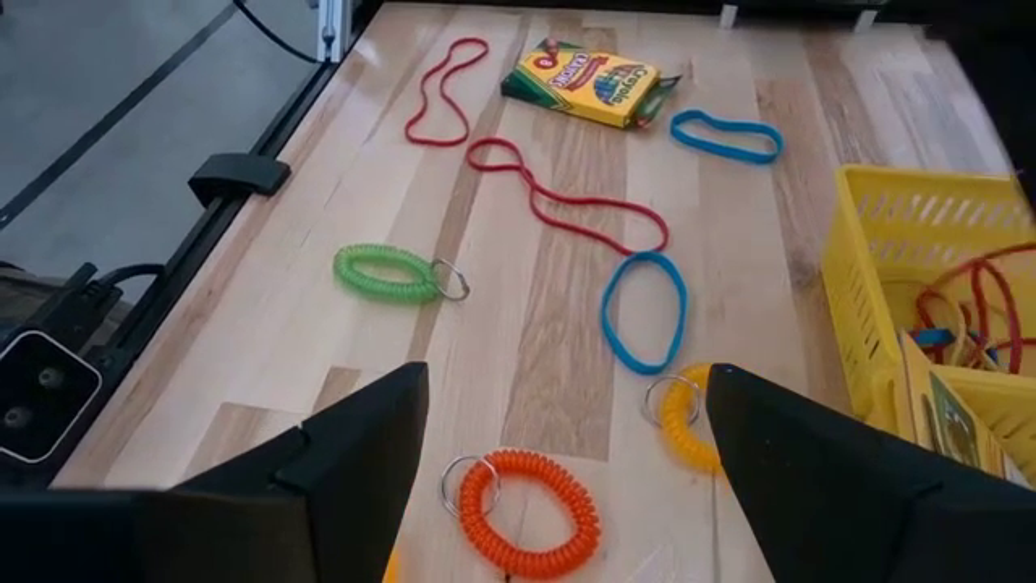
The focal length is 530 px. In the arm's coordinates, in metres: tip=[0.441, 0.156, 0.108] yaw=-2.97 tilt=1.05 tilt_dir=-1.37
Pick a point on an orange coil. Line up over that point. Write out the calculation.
Orange coil: at (526, 559)
Where the gripper would land: (559, 540)
Gap right in the image ≈ -0.013 m
Gap up in the image ≈ -0.008 m
Image right, in the arm's axes = (cos(yaw), sin(yaw)) = (cos(-2.97), sin(-2.97)) = (-0.985, -0.171)
Image up, in the arm's axes = (-sin(yaw), cos(yaw)) = (0.171, -0.985)
Move = gap right * image right + gap up * image up = -0.013 * (-0.985, -0.171) + (-0.008) * (0.171, -0.985) = (0.011, 0.010) m
Target = tip + move = (0.441, 0.156) + (0.011, 0.010) = (0.452, 0.166) m
Length of the move = sqrt(0.011^2 + 0.010^2) = 0.015 m
Already lined up (within 0.02 m)? 0.015 < 0.02, so yes
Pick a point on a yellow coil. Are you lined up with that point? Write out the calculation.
Yellow coil: at (696, 452)
Where the gripper would land: (559, 540)
Gap right in the image ≈ 0.057 m
Gap up in the image ≈ 0.032 m
Image right, in the arm's axes = (cos(yaw), sin(yaw)) = (cos(-2.97), sin(-2.97)) = (-0.985, -0.171)
Image up, in the arm's axes = (-sin(yaw), cos(yaw)) = (0.171, -0.985)
Move = gap right * image right + gap up * image up = 0.057 * (-0.985, -0.171) + 0.032 * (0.171, -0.985) = (-0.051, -0.041) m
Target = tip + move = (0.441, 0.156) + (-0.051, -0.041) = (0.390, 0.115) m
Length of the move = sqrt((-0.051)^2 + (-0.041)^2) = 0.065 m
Lined up (within 0.02 m)? 0.065 >= 0.02, so no
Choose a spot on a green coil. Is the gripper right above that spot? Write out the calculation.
Green coil: at (408, 292)
Where the gripper would land: (559, 540)
Gap right in the image ≈ -0.073 m
Gap up in the image ≈ 0.118 m
Image right, in the arm's axes = (cos(yaw), sin(yaw)) = (cos(-2.97), sin(-2.97)) = (-0.985, -0.171)
Image up, in the arm's axes = (-sin(yaw), cos(yaw)) = (0.171, -0.985)
Move = gap right * image right + gap up * image up = -0.073 * (-0.985, -0.171) + 0.118 * (0.171, -0.985) = (0.092, -0.104) m
Target = tip + move = (0.441, 0.156) + (0.092, -0.104) = (0.533, 0.052) m
Length of the move = sqrt(0.092^2 + (-0.104)^2) = 0.139 m
Lined up (within 0.02 m)? 0.139 >= 0.02, so no
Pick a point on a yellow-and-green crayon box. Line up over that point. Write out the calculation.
Yellow-and-green crayon box: at (606, 88)
Where the gripper would land: (559, 540)
Gap right in the image ≈ 0.044 m
Gap up in the image ≈ 0.287 m
Image right, in the arm's axes = (cos(yaw), sin(yaw)) = (cos(-2.97), sin(-2.97)) = (-0.985, -0.171)
Image up, in the arm's axes = (-sin(yaw), cos(yaw)) = (0.171, -0.985)
Move = gap right * image right + gap up * image up = 0.044 * (-0.985, -0.171) + 0.287 * (0.171, -0.985) = (0.006, -0.290) m
Target = tip + move = (0.441, 0.156) + (0.006, -0.290) = (0.447, -0.134) m
Length of the move = sqrt(0.006^2 + (-0.290)^2) = 0.290 m
Already lined up (within 0.02 m)? 0.290 >= 0.02, so no
